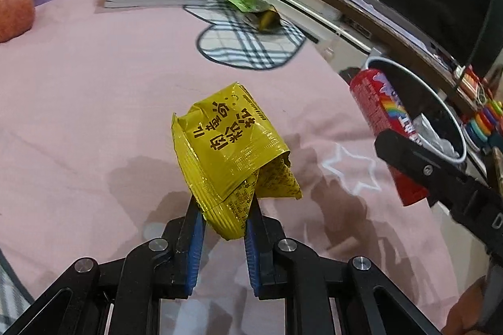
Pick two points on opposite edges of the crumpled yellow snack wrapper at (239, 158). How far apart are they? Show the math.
Actual size ≈ 4.6 cm
Edge pixels: (187, 186), (280, 138)
Size in pixels = √((280 - 187)² + (186 - 138)²) = 105 px
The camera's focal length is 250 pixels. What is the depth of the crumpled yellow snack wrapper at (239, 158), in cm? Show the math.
Depth = focal length · actual size / size in pixels = 250 · 4.6 / 105 = 11.0 cm
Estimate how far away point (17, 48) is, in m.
0.215
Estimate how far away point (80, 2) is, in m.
0.313
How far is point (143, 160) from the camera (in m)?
0.162
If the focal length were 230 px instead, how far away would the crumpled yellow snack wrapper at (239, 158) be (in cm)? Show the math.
Depth = focal length · actual size / size in pixels = 230 · 4.6 / 105 = 10.1 cm
